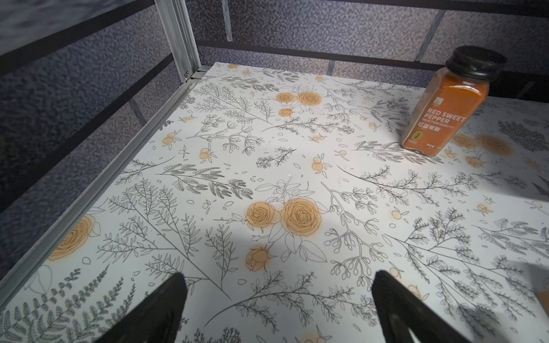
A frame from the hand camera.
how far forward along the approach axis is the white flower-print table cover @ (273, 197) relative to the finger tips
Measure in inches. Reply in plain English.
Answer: Estimated 4.3 in.
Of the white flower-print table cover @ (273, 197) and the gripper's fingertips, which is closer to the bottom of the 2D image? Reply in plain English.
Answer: The gripper's fingertips are closer to the bottom edge than the white flower-print table cover @ (273, 197).
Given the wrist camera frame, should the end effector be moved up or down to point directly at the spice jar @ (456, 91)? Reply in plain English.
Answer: It has to go up to point at the spice jar @ (456, 91).
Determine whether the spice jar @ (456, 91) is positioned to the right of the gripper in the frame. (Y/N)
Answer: Y.
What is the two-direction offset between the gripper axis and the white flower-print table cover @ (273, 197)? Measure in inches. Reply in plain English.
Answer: The in-plane displacement from the gripper axis to the white flower-print table cover @ (273, 197) amounts to 0.1 in to the left and 1.1 in down.
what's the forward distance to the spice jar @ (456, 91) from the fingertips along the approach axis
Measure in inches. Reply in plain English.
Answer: Around 5.5 in to go.
